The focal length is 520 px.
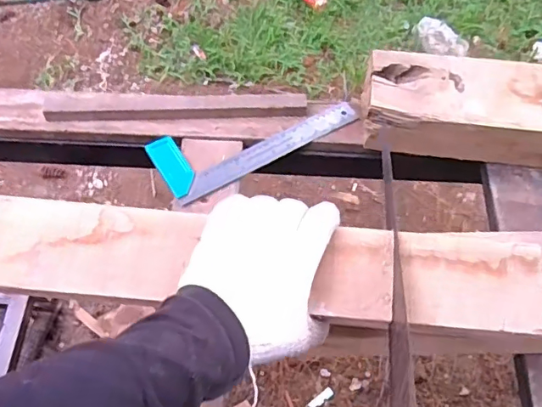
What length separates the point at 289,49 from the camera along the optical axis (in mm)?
1974

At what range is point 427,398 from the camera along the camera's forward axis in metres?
1.327

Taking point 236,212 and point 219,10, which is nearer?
point 236,212

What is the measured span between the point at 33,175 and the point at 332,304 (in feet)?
4.684

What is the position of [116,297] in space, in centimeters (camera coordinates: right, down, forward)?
(-13.1, 8.0, 42.7)

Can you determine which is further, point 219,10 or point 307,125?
point 219,10

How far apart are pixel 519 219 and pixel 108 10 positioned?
5.867 ft

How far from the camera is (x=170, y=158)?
732 mm

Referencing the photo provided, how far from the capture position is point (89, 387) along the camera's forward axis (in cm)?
30.0

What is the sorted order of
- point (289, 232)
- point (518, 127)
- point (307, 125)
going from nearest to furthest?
point (289, 232)
point (518, 127)
point (307, 125)

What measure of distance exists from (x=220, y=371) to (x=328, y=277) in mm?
130

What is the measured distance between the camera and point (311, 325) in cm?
42.2

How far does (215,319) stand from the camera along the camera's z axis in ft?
1.163

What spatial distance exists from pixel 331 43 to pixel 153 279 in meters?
1.753

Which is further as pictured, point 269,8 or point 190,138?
point 269,8

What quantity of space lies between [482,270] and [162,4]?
1.900 meters

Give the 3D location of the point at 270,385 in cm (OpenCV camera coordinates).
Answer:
(-0.3, 47.3, 131.8)

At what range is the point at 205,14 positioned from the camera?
202.3 cm

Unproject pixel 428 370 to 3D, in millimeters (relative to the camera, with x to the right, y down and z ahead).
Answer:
(410, 435, 1343)

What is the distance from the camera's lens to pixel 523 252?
44.8 centimetres

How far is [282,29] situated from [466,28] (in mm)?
746

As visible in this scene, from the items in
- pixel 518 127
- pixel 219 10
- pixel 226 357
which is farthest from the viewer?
pixel 219 10

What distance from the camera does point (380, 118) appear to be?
28.00 inches
